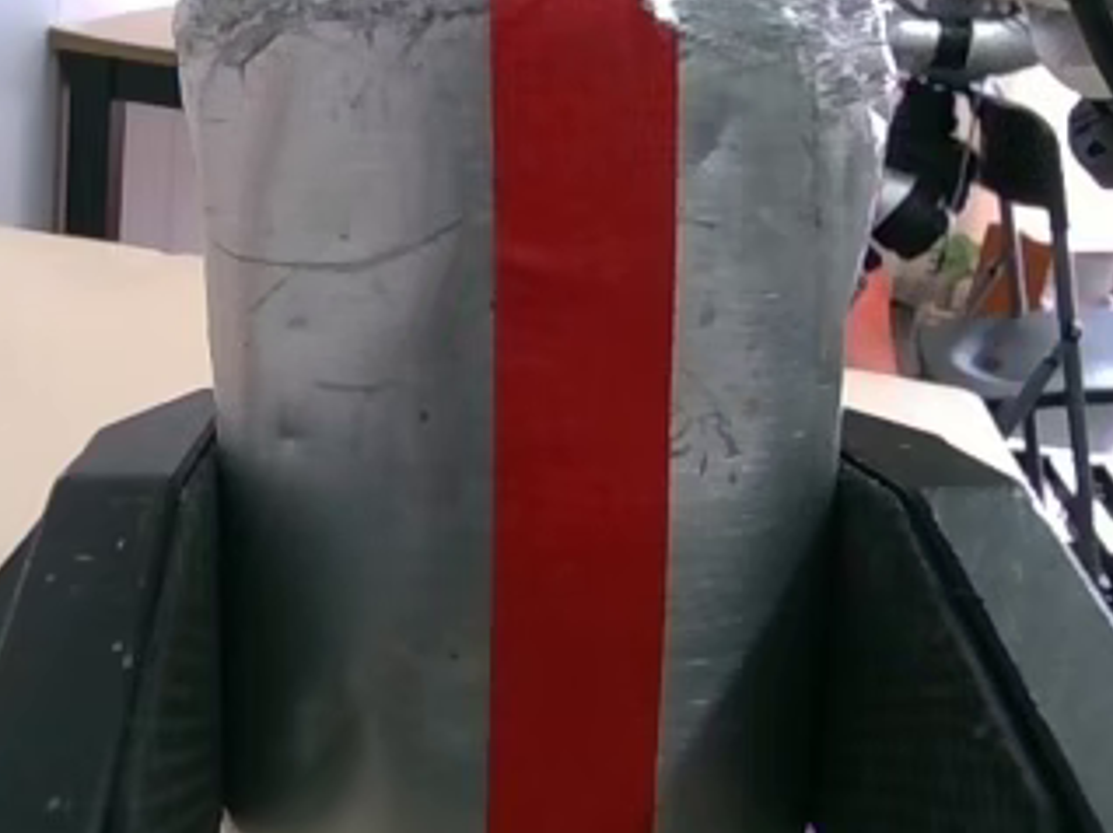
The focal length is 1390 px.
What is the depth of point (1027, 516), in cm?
7.4
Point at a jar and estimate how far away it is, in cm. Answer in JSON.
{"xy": [512, 561], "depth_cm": 7.3}
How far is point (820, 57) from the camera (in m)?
0.07
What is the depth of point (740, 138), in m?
0.07
